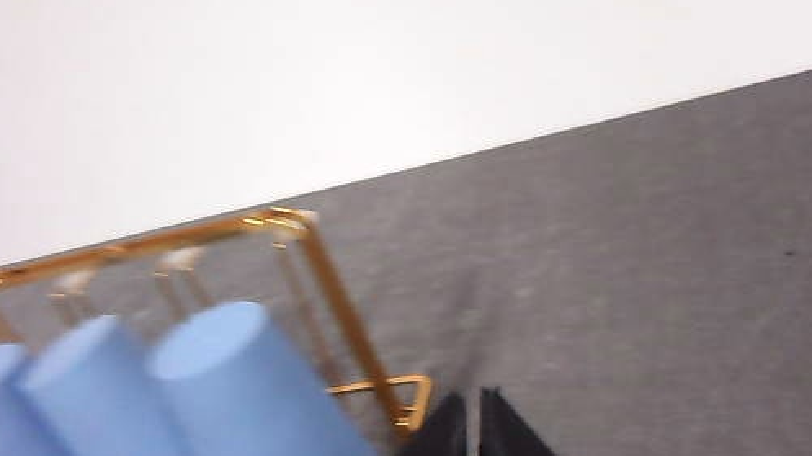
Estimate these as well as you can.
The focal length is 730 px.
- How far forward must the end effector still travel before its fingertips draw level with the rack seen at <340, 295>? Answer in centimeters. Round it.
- 26 centimeters
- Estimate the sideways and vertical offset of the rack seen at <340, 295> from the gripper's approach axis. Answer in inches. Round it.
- 3 inches to the left; 4 inches down
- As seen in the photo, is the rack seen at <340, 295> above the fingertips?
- yes
